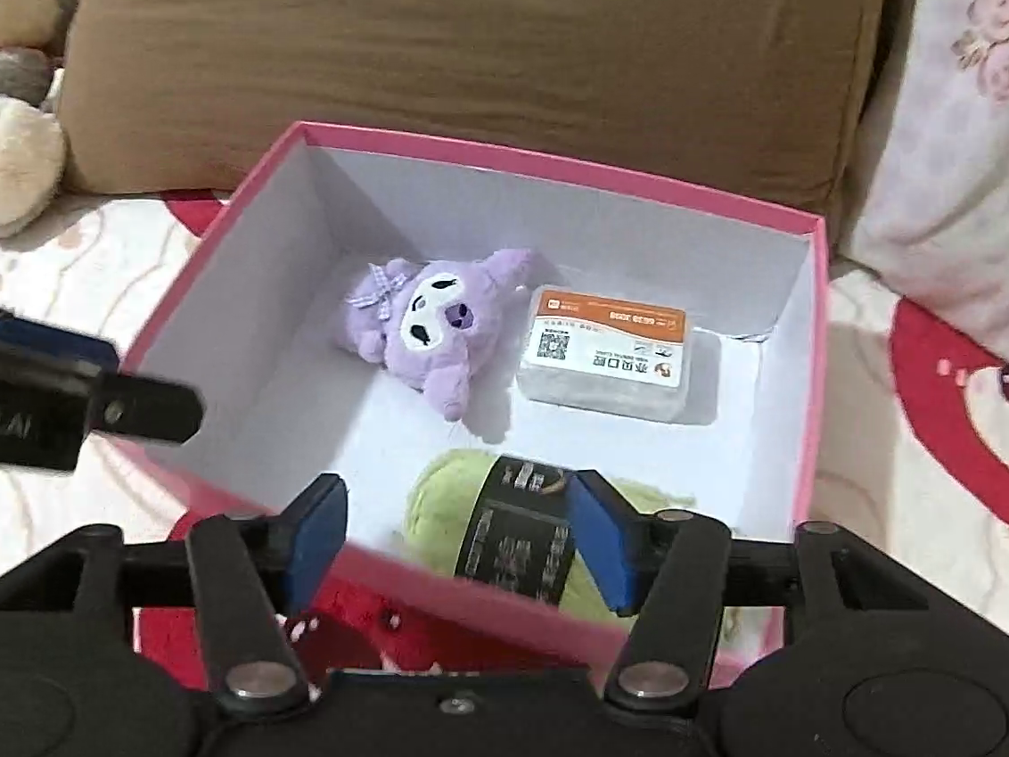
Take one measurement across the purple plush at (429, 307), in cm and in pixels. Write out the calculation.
Actual size ≈ 8.7 cm
Edges: (362, 276), (497, 340)
Apparent size = √((497 − 362)² + (340 − 276)²) = 149 px
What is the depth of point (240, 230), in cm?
33.2
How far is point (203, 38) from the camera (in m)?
0.403
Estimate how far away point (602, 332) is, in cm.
34.0
